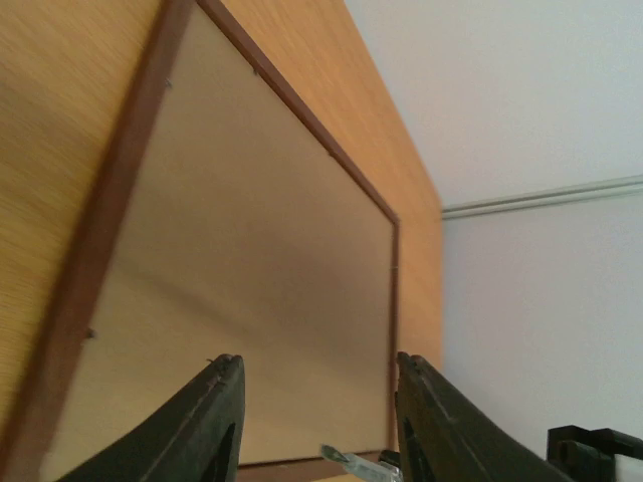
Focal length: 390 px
Going by the hand-eye camera, the hand must shift toward the brown backing board @ column 32, row 426 down.
The left/right displacement of the brown backing board @ column 32, row 426 relative to the tool tip is 4.9 inches to the left.
Seen from the camera, the brown backing board @ column 32, row 426 lies at a depth of 6.7 inches.
